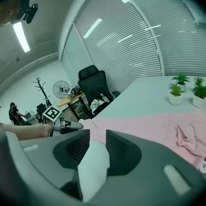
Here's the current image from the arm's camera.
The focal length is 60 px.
Query: how far away is the spot at pixel (x=119, y=154) from the camera in this shot
Result: 72 mm
Query: Is the shirt seen at (x=151, y=124) located more distant from the camera compared to the spot at pixel (x=134, y=121)?
Result: nope
Query: depth from camera for the spot at pixel (x=103, y=54)
Result: 829 mm
Query: Which one is closer up, the spot at pixel (x=53, y=67) or the spot at pixel (x=50, y=52)?
Result: the spot at pixel (x=50, y=52)
